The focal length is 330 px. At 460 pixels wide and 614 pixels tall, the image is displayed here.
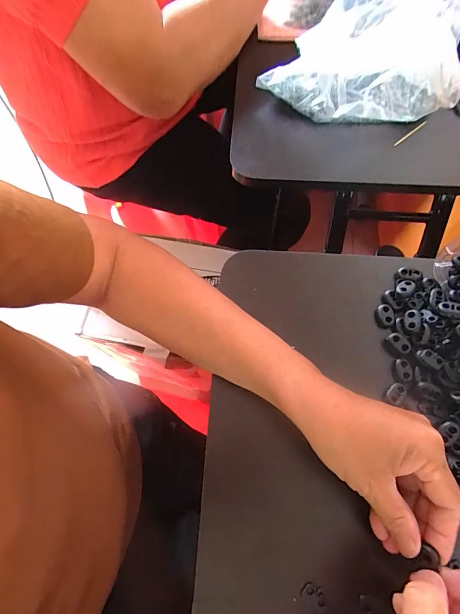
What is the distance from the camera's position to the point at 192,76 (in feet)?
1.390

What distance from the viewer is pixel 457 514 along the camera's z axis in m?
0.206

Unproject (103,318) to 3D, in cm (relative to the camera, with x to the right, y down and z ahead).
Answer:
(-24.5, 2.4, 65.4)

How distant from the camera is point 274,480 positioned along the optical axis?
287 millimetres

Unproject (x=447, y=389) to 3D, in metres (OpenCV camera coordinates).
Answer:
(0.186, 0.071, 0.282)

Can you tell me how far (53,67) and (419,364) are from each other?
584 millimetres

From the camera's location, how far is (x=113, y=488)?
1.084 feet

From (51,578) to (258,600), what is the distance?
16.5cm

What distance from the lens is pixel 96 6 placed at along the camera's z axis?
357mm

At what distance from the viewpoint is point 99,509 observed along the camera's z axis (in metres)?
0.313

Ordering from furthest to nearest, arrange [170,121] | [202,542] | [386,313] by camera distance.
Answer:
[170,121] → [386,313] → [202,542]

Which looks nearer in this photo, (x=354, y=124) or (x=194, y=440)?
(x=354, y=124)

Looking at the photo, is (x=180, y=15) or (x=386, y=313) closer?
(x=386, y=313)

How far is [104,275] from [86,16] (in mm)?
299

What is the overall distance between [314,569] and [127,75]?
0.535 m

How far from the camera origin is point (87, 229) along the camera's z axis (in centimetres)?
26.5

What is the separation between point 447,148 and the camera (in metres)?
0.394

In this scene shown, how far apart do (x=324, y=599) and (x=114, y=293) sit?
0.283m

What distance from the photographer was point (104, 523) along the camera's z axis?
32.2cm

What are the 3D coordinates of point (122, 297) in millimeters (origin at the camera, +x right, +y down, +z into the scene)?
(-91, -7, 284)

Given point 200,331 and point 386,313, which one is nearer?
point 200,331

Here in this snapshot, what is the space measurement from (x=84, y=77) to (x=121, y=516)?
0.556 metres

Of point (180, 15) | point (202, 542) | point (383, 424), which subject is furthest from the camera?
point (180, 15)
